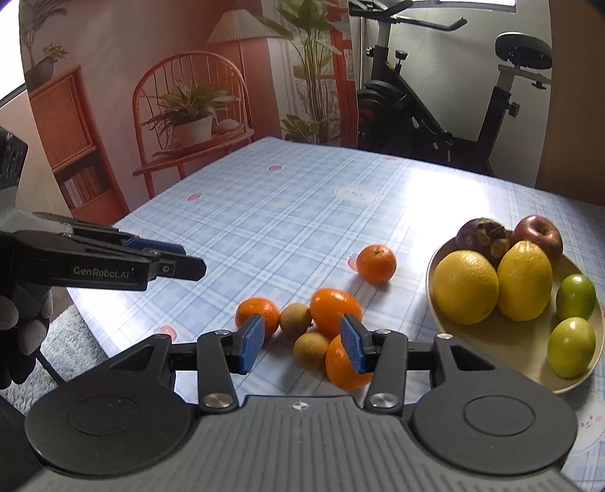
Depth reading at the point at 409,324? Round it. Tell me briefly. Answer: Looking through the camera, the point at 409,324 is about 21 centimetres away.
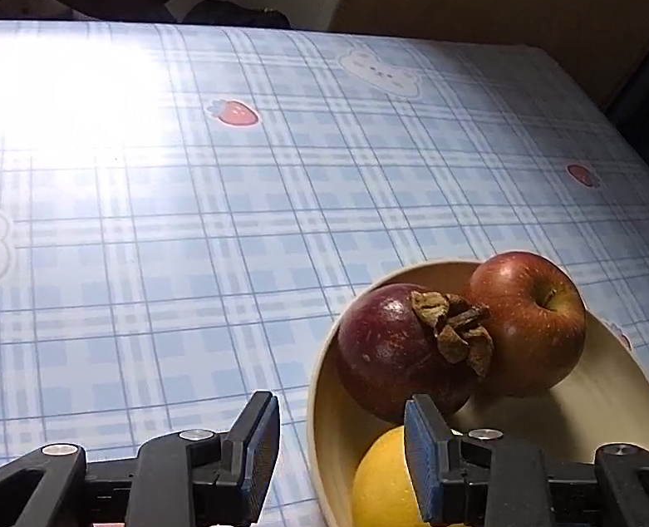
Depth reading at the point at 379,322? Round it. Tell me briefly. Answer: Looking through the camera, the point at 379,322 is about 23 centimetres away.
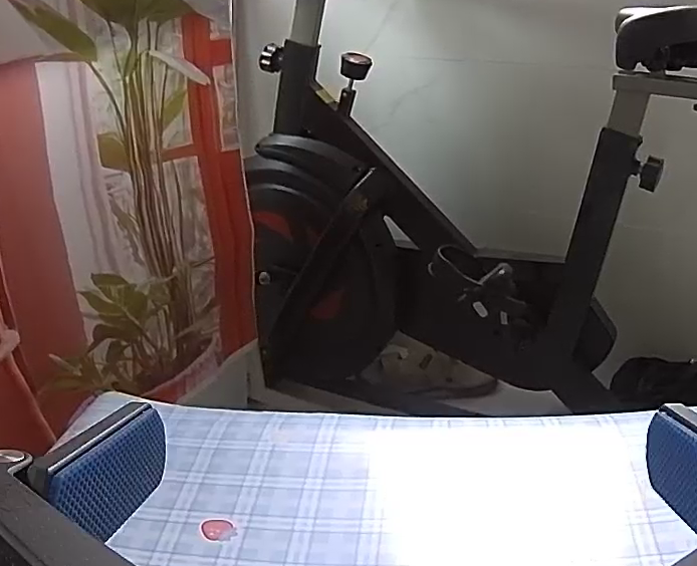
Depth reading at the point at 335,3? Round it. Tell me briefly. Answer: Looking through the camera, the point at 335,3 is about 139 centimetres away.
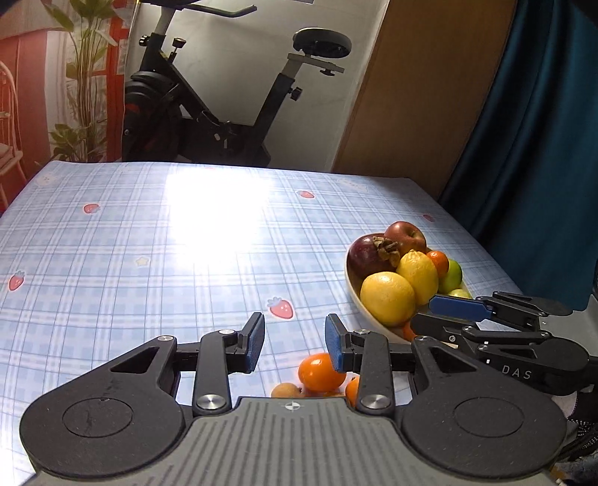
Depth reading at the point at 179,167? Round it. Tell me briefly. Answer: Looking through the camera, the point at 179,167 is about 44 centimetres away.
